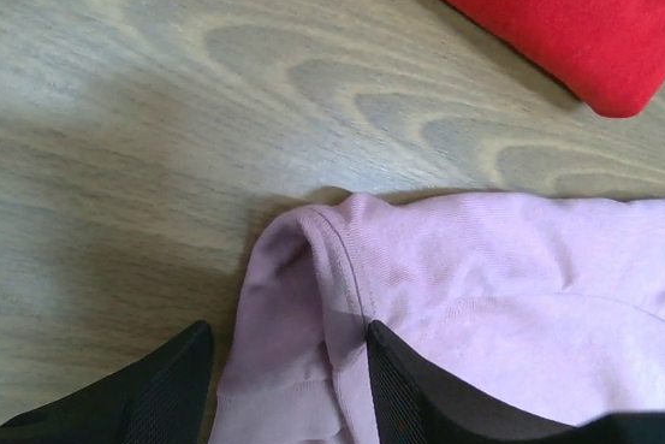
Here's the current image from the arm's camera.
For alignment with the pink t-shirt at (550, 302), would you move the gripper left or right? Right
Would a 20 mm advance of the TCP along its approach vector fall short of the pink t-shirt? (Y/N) Y
